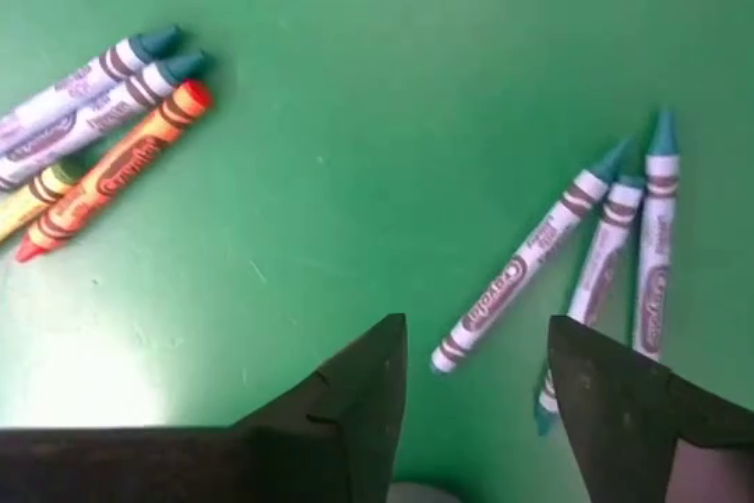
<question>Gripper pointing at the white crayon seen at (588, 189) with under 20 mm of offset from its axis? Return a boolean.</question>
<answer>false</answer>
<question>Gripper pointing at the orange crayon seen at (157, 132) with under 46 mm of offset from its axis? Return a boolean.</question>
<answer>false</answer>
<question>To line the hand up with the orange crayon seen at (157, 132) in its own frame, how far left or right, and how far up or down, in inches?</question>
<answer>The alignment correction needed for the orange crayon seen at (157, 132) in the end effector's frame is 3.6 in to the left and 1.8 in up.</answer>
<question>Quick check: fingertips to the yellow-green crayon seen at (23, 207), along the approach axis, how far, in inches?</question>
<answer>It's 1.6 in.</answer>
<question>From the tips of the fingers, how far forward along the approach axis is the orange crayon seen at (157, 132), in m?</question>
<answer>About 0.037 m along the axis.</answer>
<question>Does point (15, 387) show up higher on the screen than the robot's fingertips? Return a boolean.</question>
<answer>False.</answer>
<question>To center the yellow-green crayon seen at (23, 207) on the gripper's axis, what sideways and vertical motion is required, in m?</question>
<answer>Move the gripper 0.142 m to the left and 0.021 m up.</answer>
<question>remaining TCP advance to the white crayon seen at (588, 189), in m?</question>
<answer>That'd be 0.027 m.</answer>
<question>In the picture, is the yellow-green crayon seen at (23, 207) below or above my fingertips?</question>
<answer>The yellow-green crayon seen at (23, 207) appears above the fingertips in the picture.</answer>
